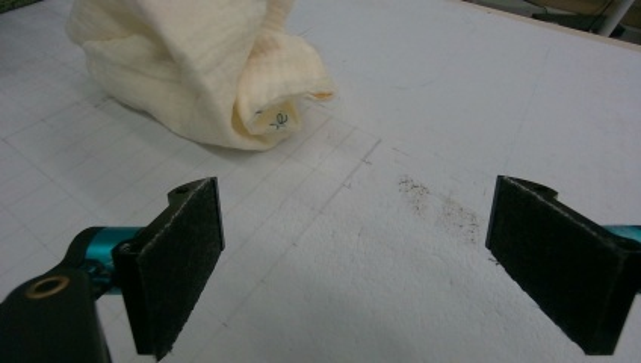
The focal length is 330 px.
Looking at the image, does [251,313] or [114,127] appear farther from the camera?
[114,127]

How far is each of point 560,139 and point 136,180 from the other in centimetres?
27.2

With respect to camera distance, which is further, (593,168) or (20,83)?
(20,83)

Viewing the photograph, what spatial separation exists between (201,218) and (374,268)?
0.094 metres

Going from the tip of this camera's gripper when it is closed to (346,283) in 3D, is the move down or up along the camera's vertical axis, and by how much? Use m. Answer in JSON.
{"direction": "down", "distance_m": 0.041}

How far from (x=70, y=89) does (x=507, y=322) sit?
31.6 centimetres

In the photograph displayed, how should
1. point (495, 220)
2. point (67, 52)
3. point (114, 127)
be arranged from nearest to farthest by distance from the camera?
point (495, 220), point (114, 127), point (67, 52)

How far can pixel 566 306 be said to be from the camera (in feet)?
0.236

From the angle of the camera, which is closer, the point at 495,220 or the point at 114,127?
the point at 495,220

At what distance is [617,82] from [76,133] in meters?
0.415

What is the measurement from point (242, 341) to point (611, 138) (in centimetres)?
26.7

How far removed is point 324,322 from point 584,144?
21.2 centimetres

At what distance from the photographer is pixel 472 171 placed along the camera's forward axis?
20.0 cm

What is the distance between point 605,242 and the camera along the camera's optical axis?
63 millimetres

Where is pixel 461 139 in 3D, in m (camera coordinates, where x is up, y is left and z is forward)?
(0.027, -0.095, 0.219)

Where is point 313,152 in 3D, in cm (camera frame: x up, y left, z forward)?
(1.8, 0.4, 20.8)

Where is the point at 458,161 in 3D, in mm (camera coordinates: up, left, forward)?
(12, -87, 206)

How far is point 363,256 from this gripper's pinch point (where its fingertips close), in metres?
0.058

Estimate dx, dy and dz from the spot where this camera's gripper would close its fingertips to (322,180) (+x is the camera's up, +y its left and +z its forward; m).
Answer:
(0.007, 0.007, 0.080)

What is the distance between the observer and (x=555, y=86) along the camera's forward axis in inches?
10.45

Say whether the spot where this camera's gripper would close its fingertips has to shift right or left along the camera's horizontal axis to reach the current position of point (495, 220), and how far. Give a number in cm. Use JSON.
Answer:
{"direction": "right", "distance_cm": 4.3}

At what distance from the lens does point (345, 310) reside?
0.143m

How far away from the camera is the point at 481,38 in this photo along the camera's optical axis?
0.318m

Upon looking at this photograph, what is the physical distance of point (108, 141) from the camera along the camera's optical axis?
209 millimetres

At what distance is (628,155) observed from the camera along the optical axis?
0.701ft

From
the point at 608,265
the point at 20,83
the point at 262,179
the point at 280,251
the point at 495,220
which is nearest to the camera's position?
the point at 608,265

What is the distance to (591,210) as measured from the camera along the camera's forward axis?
0.182 m
